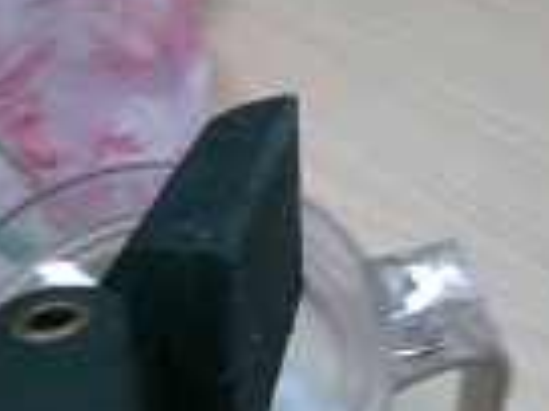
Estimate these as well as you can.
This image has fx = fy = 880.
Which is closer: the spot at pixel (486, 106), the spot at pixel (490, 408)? The spot at pixel (490, 408)
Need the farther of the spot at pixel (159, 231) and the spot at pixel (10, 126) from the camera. The spot at pixel (10, 126)
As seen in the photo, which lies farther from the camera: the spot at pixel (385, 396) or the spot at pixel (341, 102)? The spot at pixel (341, 102)
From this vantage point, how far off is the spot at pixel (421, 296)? 17.5 cm
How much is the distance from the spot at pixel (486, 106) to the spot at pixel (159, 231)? 31.4 cm
